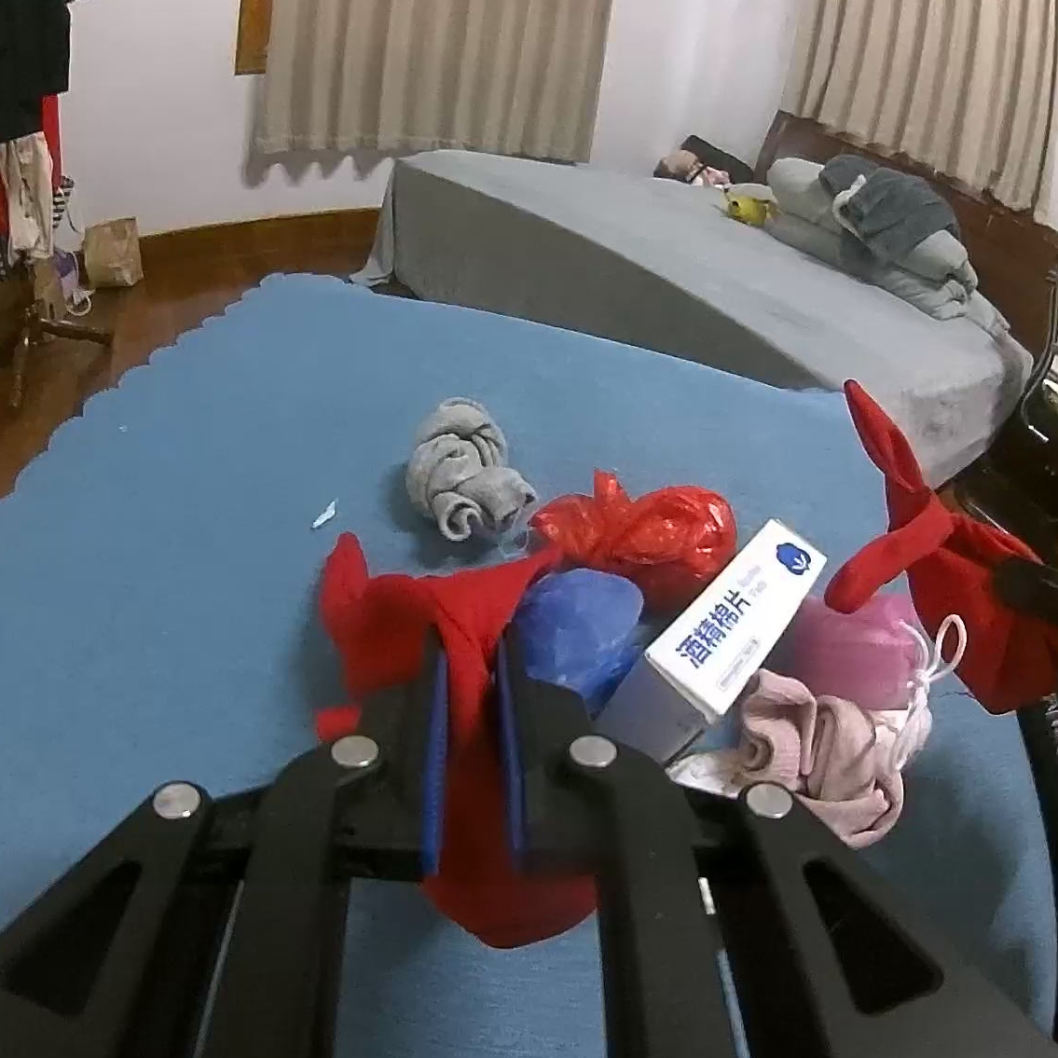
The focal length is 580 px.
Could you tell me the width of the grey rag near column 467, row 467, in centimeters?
4.8 cm
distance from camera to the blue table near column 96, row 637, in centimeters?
19.4 cm
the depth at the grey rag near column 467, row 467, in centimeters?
24.3 cm
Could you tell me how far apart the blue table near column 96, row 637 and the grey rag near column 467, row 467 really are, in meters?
0.174 m
